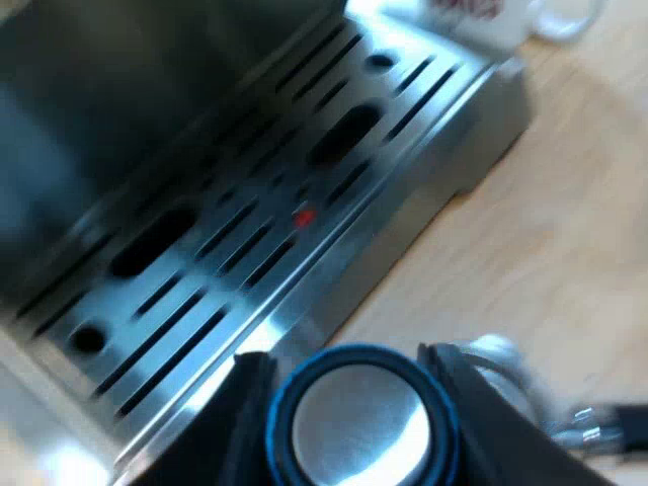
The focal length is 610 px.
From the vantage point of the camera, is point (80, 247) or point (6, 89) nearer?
point (6, 89)

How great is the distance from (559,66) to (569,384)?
0.735 feet

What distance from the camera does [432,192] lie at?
0.320 m

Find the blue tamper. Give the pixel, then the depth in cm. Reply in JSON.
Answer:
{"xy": [354, 425], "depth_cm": 8.1}

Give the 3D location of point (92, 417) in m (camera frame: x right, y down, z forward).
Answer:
(-0.100, 0.067, 0.259)

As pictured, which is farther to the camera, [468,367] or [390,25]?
[390,25]

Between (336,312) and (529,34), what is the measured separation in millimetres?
258

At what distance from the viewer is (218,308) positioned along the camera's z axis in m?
0.279

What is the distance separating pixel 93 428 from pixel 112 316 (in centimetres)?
5.3

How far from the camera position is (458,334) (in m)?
0.316

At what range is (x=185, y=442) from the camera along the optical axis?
0.084m

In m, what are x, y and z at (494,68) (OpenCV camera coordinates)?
(0.089, -0.104, 0.339)

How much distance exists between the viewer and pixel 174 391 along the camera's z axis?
260 mm

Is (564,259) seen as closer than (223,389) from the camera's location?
No

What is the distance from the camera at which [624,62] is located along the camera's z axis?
0.403 meters

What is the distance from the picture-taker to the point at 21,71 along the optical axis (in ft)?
0.851

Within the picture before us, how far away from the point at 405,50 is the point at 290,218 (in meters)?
0.131

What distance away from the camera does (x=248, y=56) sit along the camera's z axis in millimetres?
355
